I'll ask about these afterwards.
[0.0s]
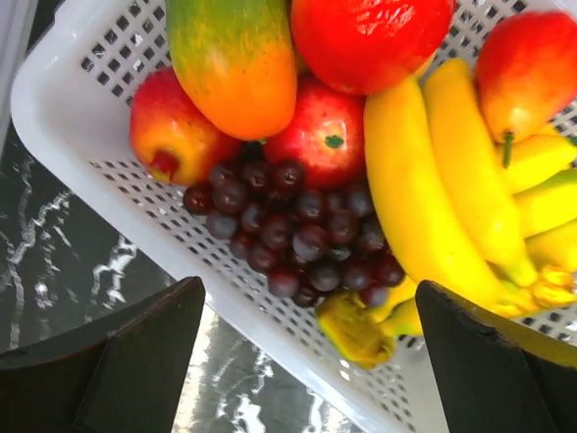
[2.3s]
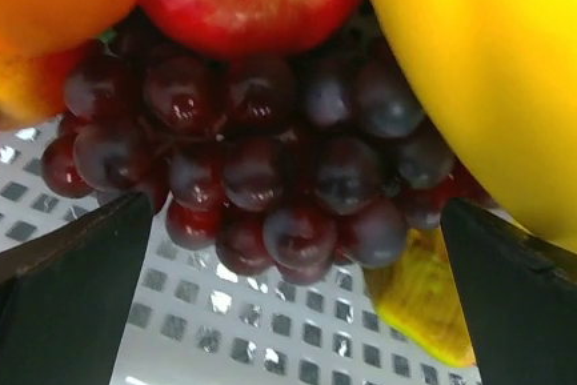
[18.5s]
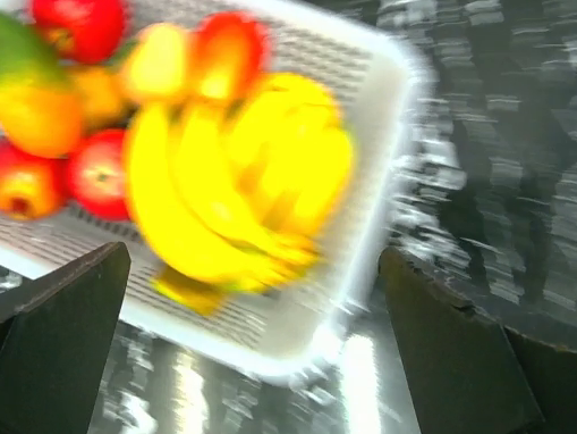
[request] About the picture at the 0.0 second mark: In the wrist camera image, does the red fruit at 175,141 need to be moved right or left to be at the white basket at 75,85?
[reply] Left.
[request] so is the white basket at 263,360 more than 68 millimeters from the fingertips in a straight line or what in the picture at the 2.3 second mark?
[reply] No.
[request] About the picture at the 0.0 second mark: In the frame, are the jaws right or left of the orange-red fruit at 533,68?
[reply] Left.
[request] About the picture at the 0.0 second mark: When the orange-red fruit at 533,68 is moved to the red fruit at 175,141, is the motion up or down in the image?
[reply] Down.
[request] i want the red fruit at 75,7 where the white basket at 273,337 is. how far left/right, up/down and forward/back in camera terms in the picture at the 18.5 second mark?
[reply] Right: 156 millimeters, down: 256 millimeters and back: 13 millimeters.
